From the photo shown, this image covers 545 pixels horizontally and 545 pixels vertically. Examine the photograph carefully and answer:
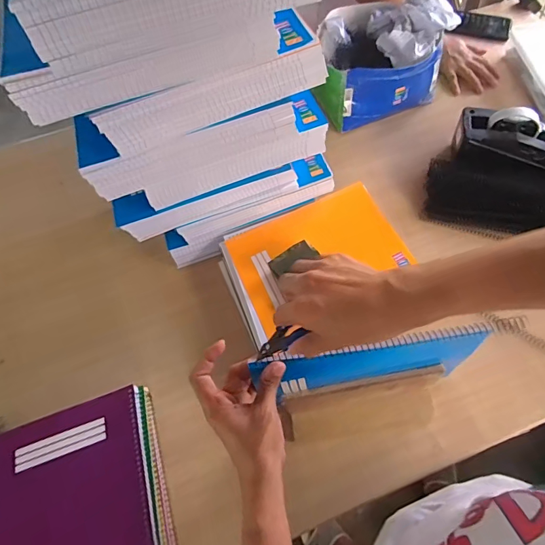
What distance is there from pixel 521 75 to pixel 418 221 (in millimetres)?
452

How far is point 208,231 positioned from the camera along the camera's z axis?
2.194 ft

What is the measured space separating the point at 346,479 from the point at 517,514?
1.200ft

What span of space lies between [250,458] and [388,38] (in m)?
0.702

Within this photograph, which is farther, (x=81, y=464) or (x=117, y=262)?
(x=117, y=262)

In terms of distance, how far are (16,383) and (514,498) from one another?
683 mm

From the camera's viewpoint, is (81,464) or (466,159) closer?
(81,464)

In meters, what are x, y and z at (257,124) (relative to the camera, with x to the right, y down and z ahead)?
(-0.016, -0.181, 0.490)

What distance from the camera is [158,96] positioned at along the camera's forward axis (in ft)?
1.380

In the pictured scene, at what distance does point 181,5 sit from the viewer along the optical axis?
34.2 centimetres

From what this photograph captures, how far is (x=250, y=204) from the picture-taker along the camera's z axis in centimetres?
64.5

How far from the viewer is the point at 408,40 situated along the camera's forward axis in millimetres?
684

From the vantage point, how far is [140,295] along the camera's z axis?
29.99 inches

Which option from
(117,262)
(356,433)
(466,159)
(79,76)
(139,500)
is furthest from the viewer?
(117,262)

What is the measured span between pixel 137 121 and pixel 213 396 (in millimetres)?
289

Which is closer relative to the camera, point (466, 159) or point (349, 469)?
point (349, 469)

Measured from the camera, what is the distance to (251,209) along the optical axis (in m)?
0.654

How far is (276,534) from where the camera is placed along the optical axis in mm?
391

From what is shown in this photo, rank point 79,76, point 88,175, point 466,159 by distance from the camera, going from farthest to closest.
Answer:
1. point 466,159
2. point 88,175
3. point 79,76

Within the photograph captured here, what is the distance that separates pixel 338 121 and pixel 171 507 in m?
0.687

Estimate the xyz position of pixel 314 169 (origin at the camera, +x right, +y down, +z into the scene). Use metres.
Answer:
(0.068, -0.166, 0.643)

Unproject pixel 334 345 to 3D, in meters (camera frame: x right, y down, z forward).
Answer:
(0.052, 0.058, 0.346)

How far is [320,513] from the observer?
570 mm
